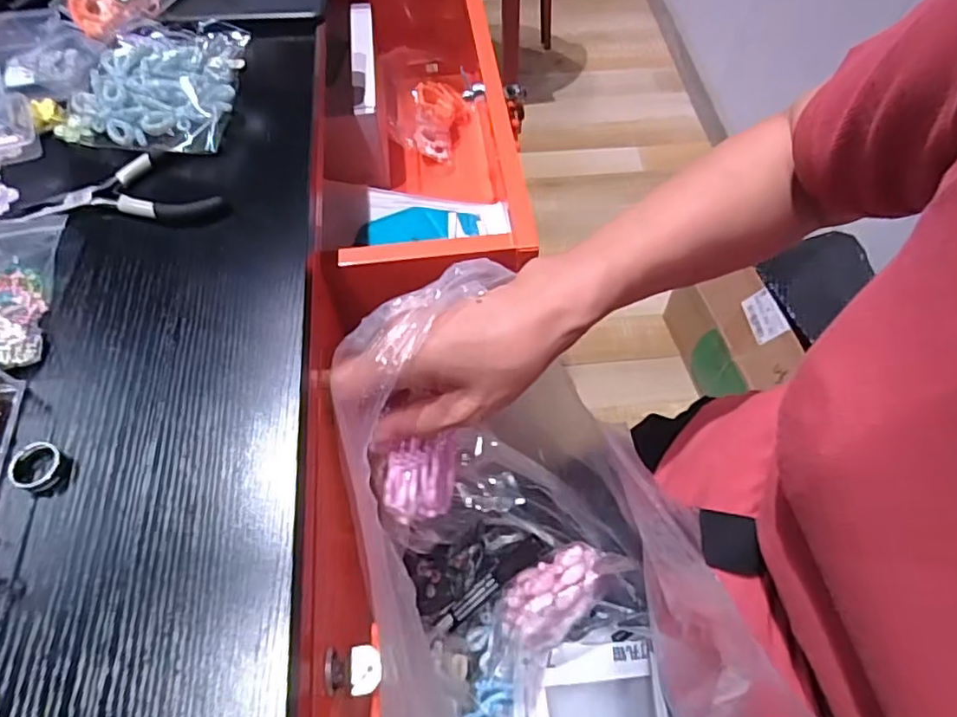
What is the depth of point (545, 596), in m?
0.375
